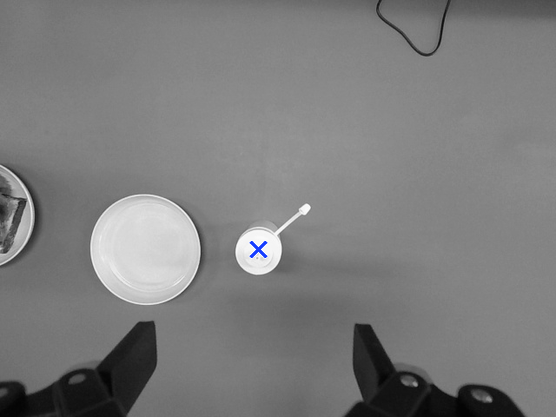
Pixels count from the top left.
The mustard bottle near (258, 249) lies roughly 0.278 meters from the fingertips.
